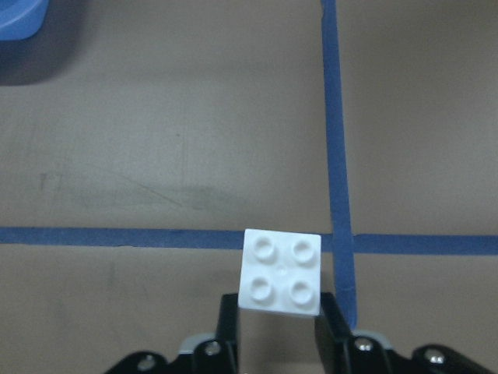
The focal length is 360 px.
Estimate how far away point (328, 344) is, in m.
0.129
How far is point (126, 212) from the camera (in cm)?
20.0
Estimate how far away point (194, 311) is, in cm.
17.8
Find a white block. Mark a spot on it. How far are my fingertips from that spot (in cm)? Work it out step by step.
Where the fingertips would meet: at (278, 319), depth: about 16.0 cm
White block: at (281, 261), depth: about 14.5 cm
Forward = object depth - fingertip depth = 14.5 - 16.0 = -1.5 cm
Right of the fingertips: about 0.0 cm
Down from the fingertips: about -2.9 cm
Total distance = sqrt(forward^2 + right^2 + down^2) = sqrt((-1.5)^2 + 0.0^2 + (-2.9)^2) = 3.3 cm
